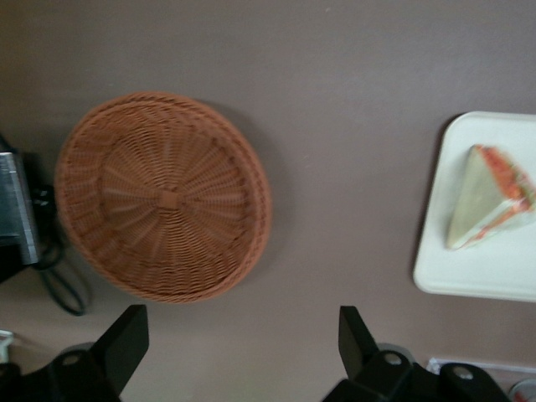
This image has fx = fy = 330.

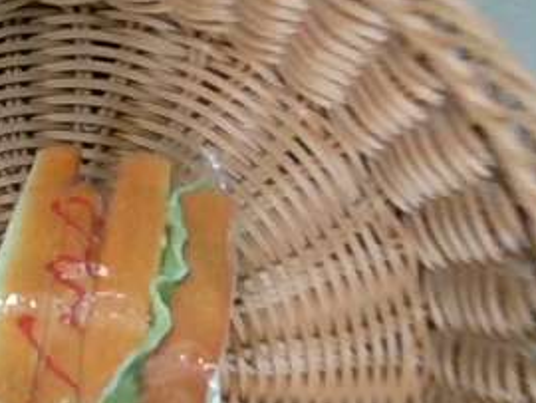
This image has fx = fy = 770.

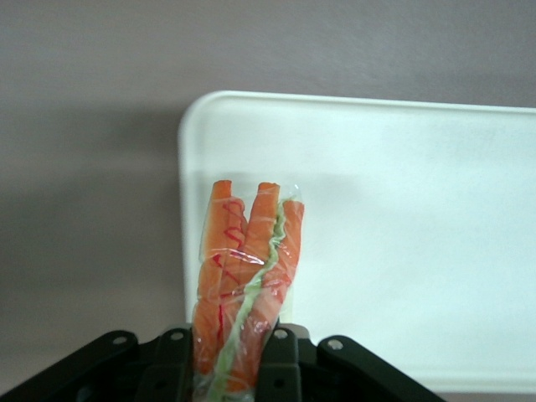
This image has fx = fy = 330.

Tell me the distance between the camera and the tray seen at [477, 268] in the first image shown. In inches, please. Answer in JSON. {"answer_in": 19.1}
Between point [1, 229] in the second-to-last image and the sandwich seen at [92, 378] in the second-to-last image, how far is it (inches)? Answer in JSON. {"answer_in": 4.2}
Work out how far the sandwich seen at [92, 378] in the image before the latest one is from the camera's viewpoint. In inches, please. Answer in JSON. {"answer_in": 5.2}
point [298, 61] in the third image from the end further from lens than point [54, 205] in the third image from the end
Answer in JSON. {"answer": false}
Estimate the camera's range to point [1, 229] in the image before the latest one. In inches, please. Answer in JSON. {"answer_in": 8.9}
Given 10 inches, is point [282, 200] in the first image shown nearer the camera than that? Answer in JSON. {"answer": false}
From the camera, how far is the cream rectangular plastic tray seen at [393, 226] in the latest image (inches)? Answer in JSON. {"answer_in": 10.4}
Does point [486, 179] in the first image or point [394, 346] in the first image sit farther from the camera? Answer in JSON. {"answer": "point [394, 346] in the first image"}
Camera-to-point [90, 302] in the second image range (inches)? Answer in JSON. {"answer_in": 5.6}
